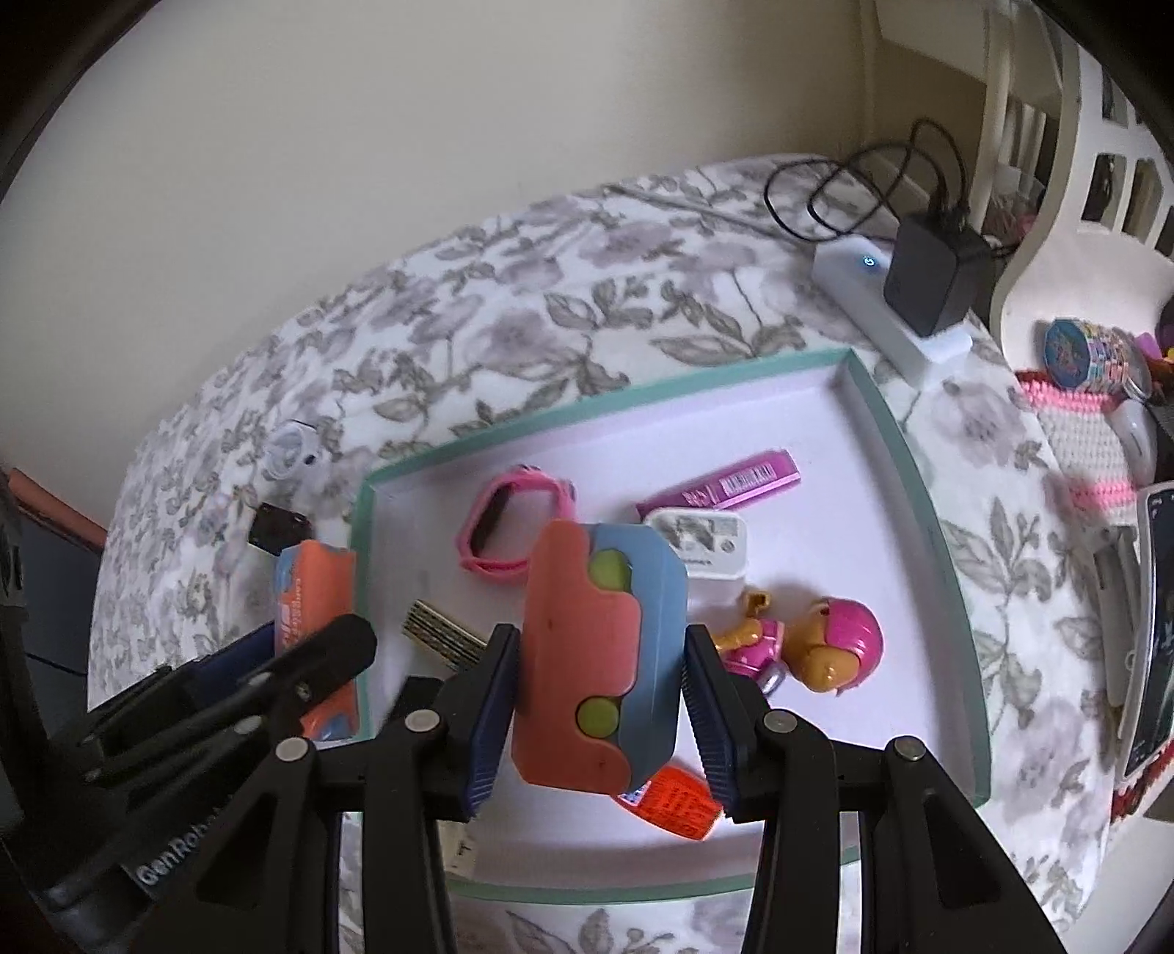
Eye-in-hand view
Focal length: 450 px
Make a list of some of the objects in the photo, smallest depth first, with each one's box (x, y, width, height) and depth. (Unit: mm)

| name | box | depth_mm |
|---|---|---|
| pink-haired toy figure | [714, 590, 169, 103] | 144 |
| orange packet | [613, 765, 109, 76] | 153 |
| white tray | [352, 350, 638, 553] | 194 |
| purple box | [636, 450, 165, 70] | 206 |
| white power strip | [812, 236, 160, 153] | 221 |
| pink wristband | [456, 465, 119, 118] | 230 |
| smartphone | [248, 503, 64, 53] | 268 |

